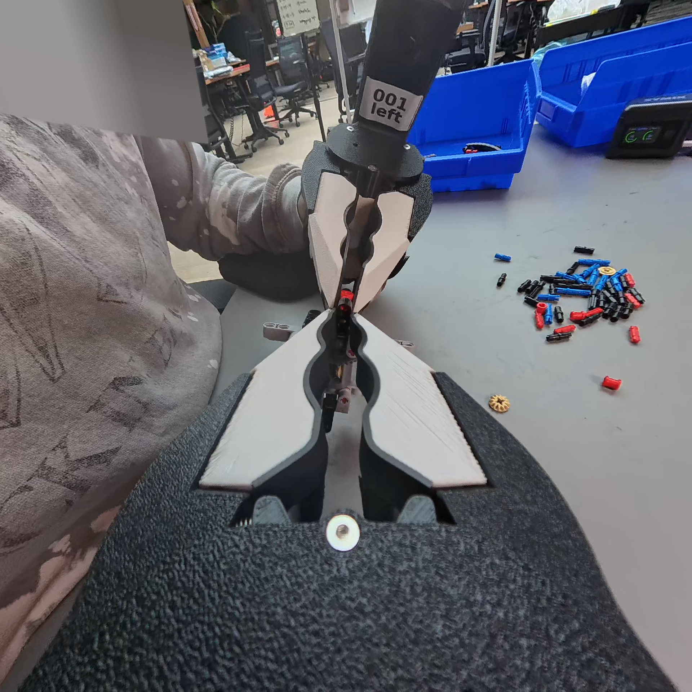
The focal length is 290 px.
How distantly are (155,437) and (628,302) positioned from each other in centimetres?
36.9

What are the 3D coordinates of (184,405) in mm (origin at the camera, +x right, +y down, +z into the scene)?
(-124, 45, 223)

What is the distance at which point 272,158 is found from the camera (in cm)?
359.1

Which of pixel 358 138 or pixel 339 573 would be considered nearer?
pixel 339 573

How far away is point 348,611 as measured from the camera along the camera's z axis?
0.043 metres

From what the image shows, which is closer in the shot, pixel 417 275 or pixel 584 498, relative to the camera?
pixel 584 498

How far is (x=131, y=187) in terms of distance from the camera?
0.238 meters

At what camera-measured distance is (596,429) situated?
6.99 inches

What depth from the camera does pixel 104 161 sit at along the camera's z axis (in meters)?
0.215

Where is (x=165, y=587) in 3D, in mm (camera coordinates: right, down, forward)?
(-28, 37, 45)

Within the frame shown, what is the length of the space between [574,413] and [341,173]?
223 millimetres

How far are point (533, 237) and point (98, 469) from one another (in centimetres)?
42.9

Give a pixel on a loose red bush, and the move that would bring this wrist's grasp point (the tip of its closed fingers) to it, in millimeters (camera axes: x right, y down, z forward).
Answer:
(611, 383), offset (173, 39, 36)

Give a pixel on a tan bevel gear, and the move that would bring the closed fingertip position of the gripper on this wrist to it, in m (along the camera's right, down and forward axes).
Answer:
[499, 403], offset (0.106, 0.054, 0.048)

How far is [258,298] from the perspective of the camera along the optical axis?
0.346 m

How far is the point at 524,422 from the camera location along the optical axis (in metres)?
0.189

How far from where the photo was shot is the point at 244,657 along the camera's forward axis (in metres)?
0.039

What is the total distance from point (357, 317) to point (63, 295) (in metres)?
0.167

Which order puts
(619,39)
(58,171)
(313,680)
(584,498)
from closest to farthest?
(313,680)
(584,498)
(58,171)
(619,39)
